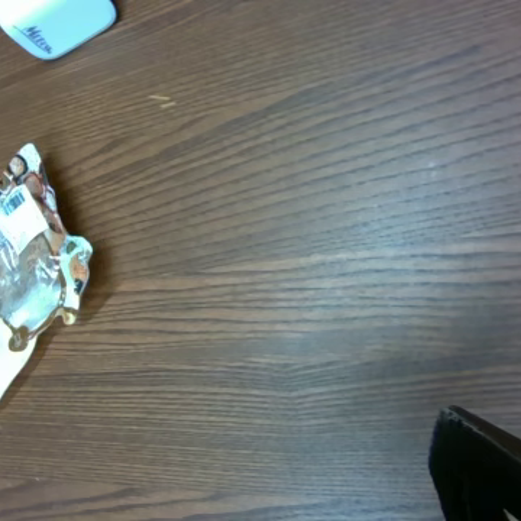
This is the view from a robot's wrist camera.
<question>Tell me which way, left or right, the TCP should go for the packet.</question>
<answer>Left.</answer>
<question>How far forward of the tool tip is the packet, along the tool axis, in inches?</question>
<answer>Around 11.1 inches.</answer>
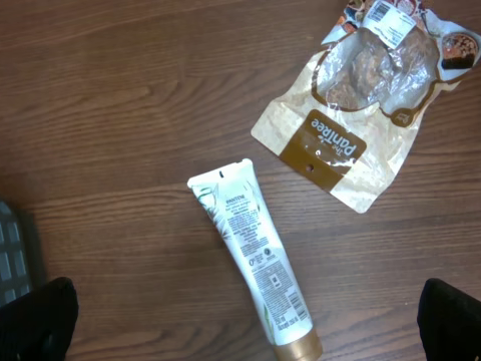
<question>Tell me which way, left or right, the TCP should go for the packet at <338, 126>.</question>
<answer>Right.</answer>
<question>How far forward of the tool tip is the tube, along the tool axis, in inches?</question>
<answer>Around 9.3 inches.</answer>
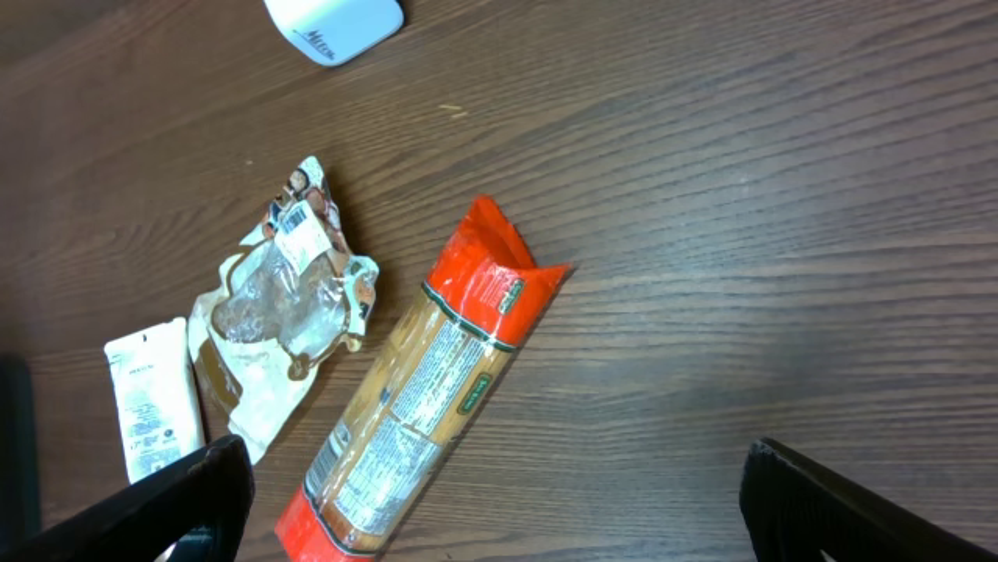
<question>Tell me which way, left or right, the TCP should go for the packet at <289, 305>.</question>
<answer>Left.</answer>
<question>How far forward of the tool tip is the packet at <289, 305>, along the tool axis, in inches?</question>
<answer>Around 11.0 inches.</answer>
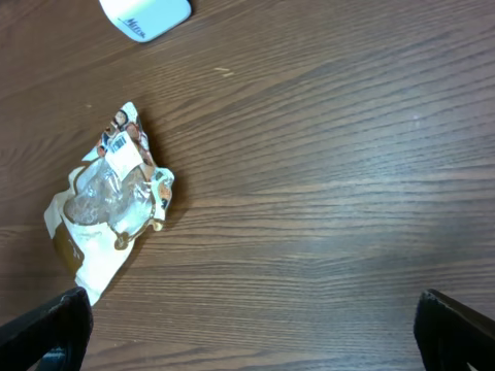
<question>Tell me which way, left or right, the TCP should go for the packet.</question>
<answer>Left.</answer>
<question>How far forward of the tool tip is the packet, along the tool axis, in inches?</question>
<answer>Around 11.1 inches.</answer>
